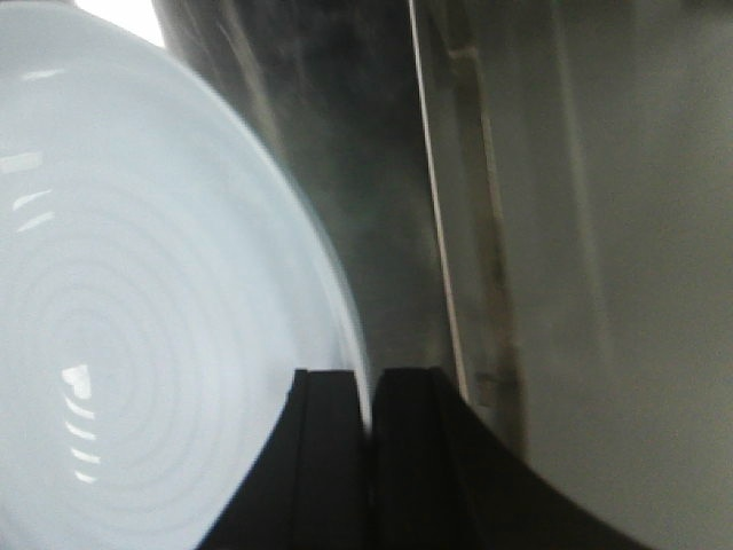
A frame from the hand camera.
Could you check which is nearer to the camera, the spot at (245, 401) or the spot at (589, 89)?
The spot at (245, 401).
Give me the range from the camera to the spot at (141, 104).
15.2cm.
How far do you reckon the spot at (589, 89) is from the spot at (245, 401)?
87.1cm.
Estimate how far from the lens the spot at (197, 301) is.
15.9cm.
camera to the spot at (38, 494) distance pls
17.5cm.
How far does the camera sit from the spot at (97, 356)?
16.9cm.
